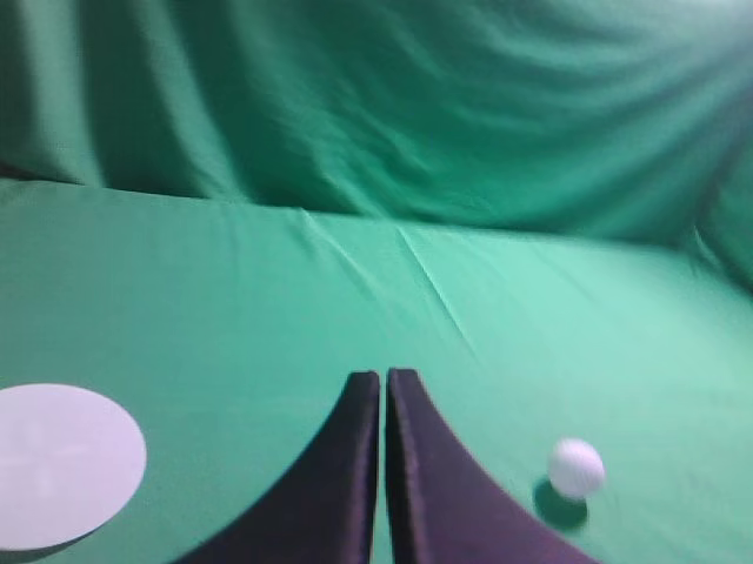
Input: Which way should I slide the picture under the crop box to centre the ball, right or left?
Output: left
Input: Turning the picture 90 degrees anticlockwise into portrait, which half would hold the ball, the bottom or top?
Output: top
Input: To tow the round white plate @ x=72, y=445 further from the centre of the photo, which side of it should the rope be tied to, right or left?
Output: left
